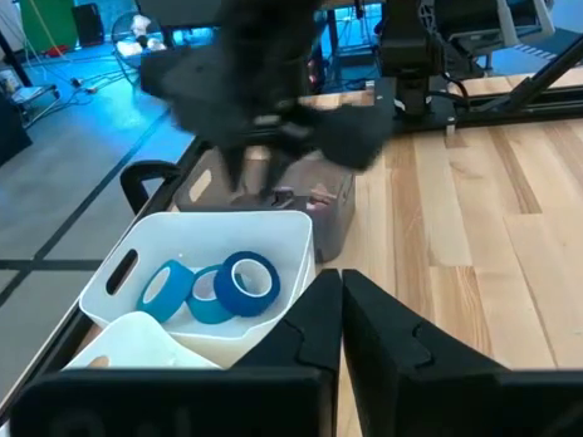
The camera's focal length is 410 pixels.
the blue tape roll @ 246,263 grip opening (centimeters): 6.2
